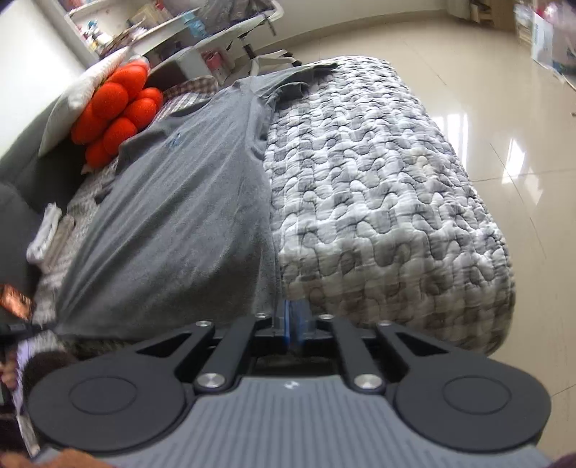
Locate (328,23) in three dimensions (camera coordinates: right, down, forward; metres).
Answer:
(0.331, -1.822, 1.708)

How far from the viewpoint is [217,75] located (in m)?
1.821

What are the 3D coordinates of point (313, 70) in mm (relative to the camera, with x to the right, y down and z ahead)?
(40, -283, 386)

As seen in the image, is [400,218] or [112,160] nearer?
[400,218]

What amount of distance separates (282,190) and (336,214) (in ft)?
0.232

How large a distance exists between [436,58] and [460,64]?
0.162m

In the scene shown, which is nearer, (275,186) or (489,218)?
(489,218)

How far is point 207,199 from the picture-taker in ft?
1.059

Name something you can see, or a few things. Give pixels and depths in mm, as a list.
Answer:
- shiny tiled floor (486, 90): 801 mm
- orange plush cushion (115, 108): 652 mm
- quilt (378, 198): 224 mm
- white pillow (86, 83): 576 mm

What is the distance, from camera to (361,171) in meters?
0.250

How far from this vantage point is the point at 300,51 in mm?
1725

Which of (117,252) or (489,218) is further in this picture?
(117,252)

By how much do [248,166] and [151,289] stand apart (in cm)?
19.3

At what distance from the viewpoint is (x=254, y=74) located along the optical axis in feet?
4.939

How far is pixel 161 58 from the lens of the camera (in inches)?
61.23

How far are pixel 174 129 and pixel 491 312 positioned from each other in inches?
25.08

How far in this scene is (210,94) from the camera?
82.8 centimetres

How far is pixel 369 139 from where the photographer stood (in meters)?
0.273
